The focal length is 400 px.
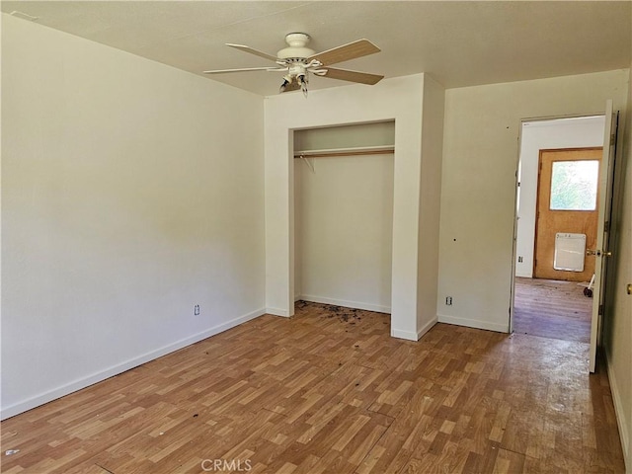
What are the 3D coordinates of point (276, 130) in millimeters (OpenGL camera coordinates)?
(-449, 1221, -4637)

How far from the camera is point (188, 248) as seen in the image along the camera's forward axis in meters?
3.81

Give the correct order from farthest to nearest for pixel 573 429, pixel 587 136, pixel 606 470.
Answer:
pixel 587 136 > pixel 573 429 > pixel 606 470

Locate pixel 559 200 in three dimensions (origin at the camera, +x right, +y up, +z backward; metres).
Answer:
(4.18, 0.62, -6.92)

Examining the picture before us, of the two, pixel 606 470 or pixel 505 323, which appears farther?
pixel 505 323

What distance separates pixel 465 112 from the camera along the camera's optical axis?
4277 millimetres

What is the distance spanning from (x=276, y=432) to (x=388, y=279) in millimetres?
2741

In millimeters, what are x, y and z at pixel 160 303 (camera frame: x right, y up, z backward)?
(-1384, -593, -3586)

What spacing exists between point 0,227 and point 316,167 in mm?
3465

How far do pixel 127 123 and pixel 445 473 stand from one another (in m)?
3.26

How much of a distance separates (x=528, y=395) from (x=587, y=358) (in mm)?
1095

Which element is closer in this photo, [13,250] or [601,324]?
[13,250]

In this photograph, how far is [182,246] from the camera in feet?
12.3

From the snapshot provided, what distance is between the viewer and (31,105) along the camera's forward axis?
2633 millimetres

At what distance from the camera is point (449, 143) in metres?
4.39

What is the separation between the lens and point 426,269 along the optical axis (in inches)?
165

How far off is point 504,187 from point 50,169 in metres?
4.03

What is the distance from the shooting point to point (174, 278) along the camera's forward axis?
3697mm

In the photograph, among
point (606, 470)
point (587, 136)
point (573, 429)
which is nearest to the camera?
point (606, 470)

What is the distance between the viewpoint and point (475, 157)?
4.29 m

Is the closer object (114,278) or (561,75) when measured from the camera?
(114,278)

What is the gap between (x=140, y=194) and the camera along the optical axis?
335 centimetres

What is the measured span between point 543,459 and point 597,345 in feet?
6.95
